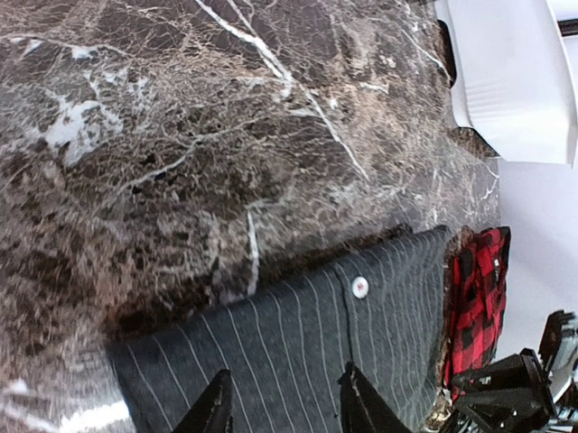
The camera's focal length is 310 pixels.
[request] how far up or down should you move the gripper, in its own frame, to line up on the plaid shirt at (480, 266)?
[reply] You'd move 11.8 cm down.
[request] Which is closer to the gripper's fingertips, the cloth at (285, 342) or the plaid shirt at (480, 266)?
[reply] Closest is the cloth.
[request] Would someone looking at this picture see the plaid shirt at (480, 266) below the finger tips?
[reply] No.
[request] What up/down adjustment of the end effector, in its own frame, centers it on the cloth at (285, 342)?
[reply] The gripper should go 2.8 cm down.
